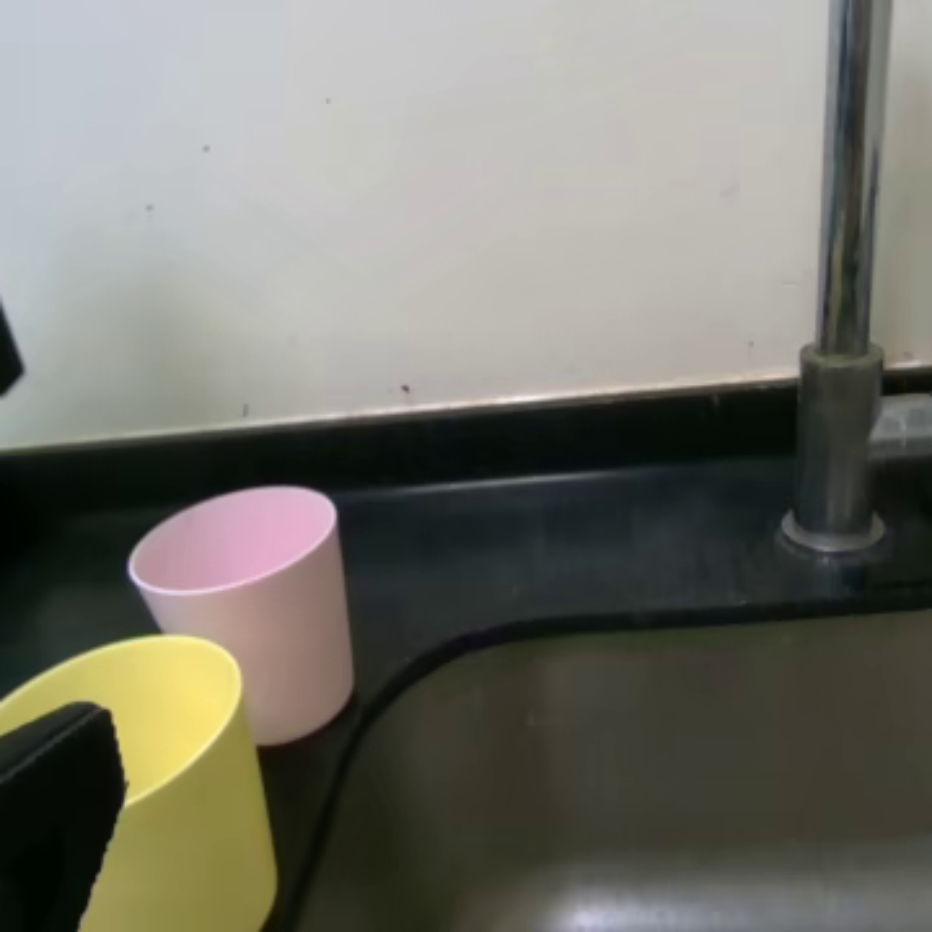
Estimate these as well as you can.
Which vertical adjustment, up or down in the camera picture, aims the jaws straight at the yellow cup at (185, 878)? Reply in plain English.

Per the wrist feed, pointing the jaws at the yellow cup at (185, 878) needs a move down.

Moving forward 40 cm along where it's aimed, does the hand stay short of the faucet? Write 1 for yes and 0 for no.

0

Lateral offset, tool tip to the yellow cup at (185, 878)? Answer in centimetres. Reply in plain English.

Relative to the jaws, the side-to-side position of the yellow cup at (185, 878) is 9.1 cm left.

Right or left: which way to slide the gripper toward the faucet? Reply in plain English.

In the photo, the faucet is found to the right of the gripper.

